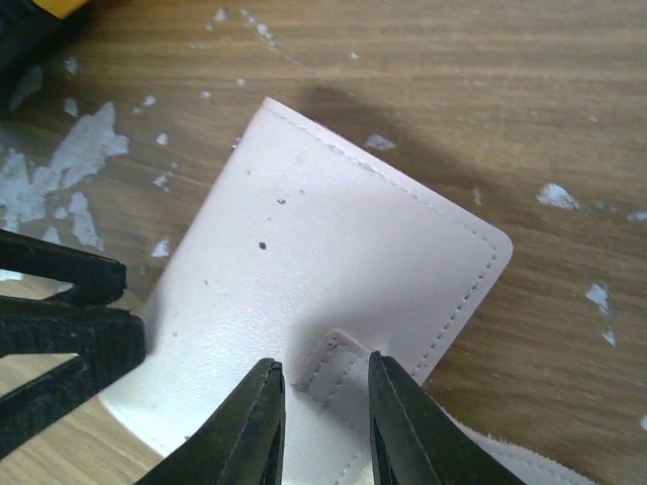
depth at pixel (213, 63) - 14.4 centimetres
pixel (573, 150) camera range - 9.7 centimetres
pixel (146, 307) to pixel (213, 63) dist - 9.0 centimetres
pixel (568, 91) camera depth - 9.9 centimetres
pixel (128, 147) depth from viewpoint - 15.8 centimetres
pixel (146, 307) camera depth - 11.7 centimetres
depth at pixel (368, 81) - 12.0 centimetres
